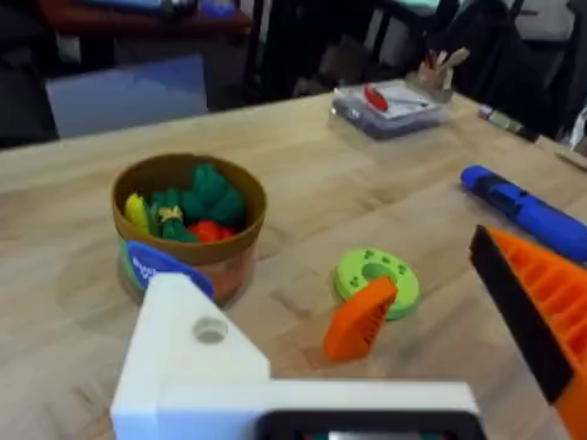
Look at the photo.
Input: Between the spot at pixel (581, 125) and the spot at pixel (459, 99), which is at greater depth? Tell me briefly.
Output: The farther one is the spot at pixel (581, 125).
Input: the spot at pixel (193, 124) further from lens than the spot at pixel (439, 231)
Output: yes
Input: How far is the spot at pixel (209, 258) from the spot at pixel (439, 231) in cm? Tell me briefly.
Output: Around 35.6 centimeters, point to point.
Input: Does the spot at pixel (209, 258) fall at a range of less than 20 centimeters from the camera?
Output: no
